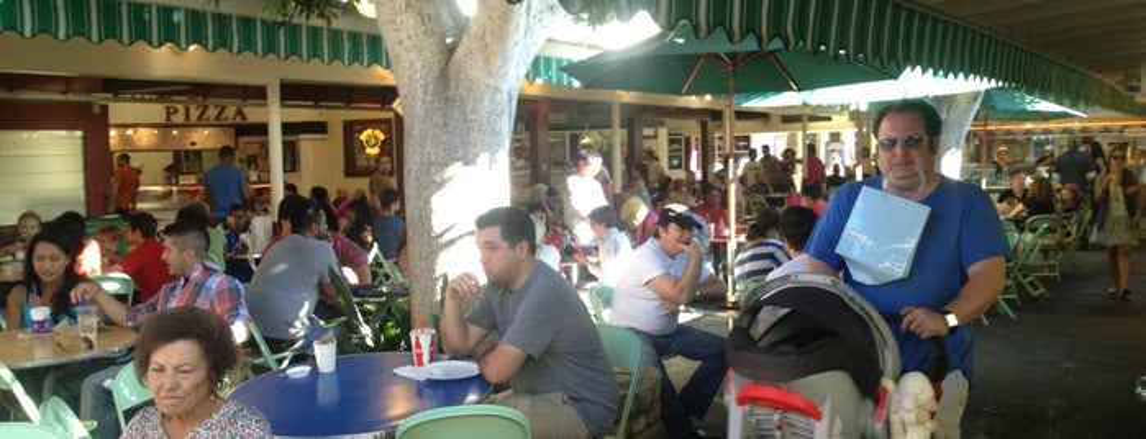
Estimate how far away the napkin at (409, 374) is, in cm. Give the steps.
Edge pixels: (392, 370), (426, 375)
True size ≈ 12.8 cm
Apparent size = sqrt((426 - 392)^2 + (375 - 370)^2) = 34 px
Focal length ≈ 1040 px
Distance = focal length * true size / apparent size = 1040 * 12.8 / 34 = 391.5 cm
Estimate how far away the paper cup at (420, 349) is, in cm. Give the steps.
Edge pixels: (422, 327), (422, 367)
True size ≈ 14.8 cm
Apparent size = 367 - 327 = 40 px
Distance = focal length * true size / apparent size = 1040 * 14.8 / 40 = 384.8 cm
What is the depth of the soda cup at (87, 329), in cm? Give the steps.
Edge pixels: (85, 303), (92, 349)
True size ≈ 20.9 cm
Apparent size = sqrt((92 - 85)^2 + (349 - 303)^2) = 47 px
Distance = focal length * true size / apparent size = 1040 * 20.9 / 47 = 462.5 cm
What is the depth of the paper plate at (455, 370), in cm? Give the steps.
Edge pixels: (423, 369), (479, 369)
True size ≈ 20.5 cm
Apparent size = 479 - 423 = 56 px
Distance = focal length * true size / apparent size = 1040 * 20.5 / 56 = 380.7 cm
